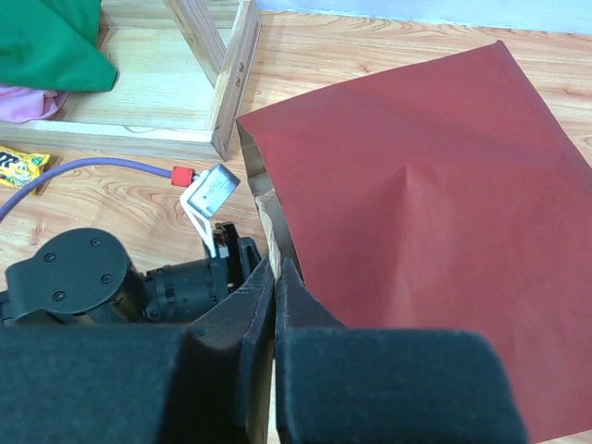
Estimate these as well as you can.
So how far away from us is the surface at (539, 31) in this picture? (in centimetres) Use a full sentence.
From the viewpoint of this photo, the surface at (539, 31) is 45.6 cm away.

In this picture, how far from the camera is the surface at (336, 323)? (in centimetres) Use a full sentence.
In this image, the depth of the surface at (336, 323) is roughly 8.0 cm.

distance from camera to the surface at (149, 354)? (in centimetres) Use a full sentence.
In this image, the depth of the surface at (149, 354) is roughly 3.2 cm.

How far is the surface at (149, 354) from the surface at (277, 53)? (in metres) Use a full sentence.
distance from the surface at (149, 354) to the surface at (277, 53) is roughly 0.549 m

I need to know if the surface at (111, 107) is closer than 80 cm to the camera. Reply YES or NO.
YES.

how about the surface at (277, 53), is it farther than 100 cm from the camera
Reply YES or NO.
NO.

